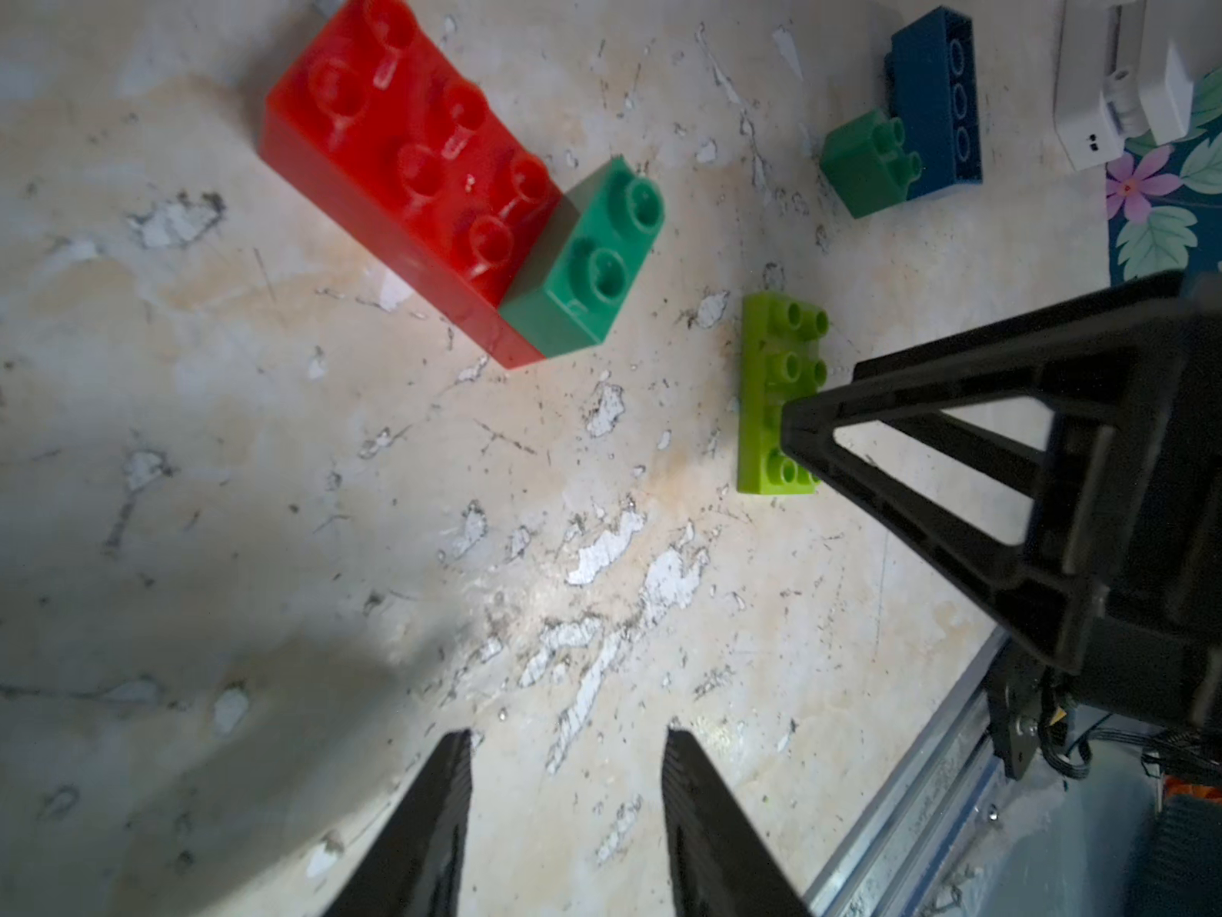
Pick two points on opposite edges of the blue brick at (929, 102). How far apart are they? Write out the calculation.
True size ~ 3.9 cm
Opposite edges: (891, 105), (976, 99)
Size in pixels = sqrt((976 - 891)**2 + (105 - 99)**2) = 85 px
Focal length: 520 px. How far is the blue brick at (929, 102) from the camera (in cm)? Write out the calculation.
Distance = focal length * true size / size in pixels = 520 * 3.9 / 85 = 23.9 cm
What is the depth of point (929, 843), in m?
0.268
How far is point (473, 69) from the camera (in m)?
0.123
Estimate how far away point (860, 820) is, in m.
0.230
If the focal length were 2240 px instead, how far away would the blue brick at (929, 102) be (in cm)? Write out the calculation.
Distance = focal length * true size / size in pixels = 2240 * 3.9 / 85 = 102.8 cm
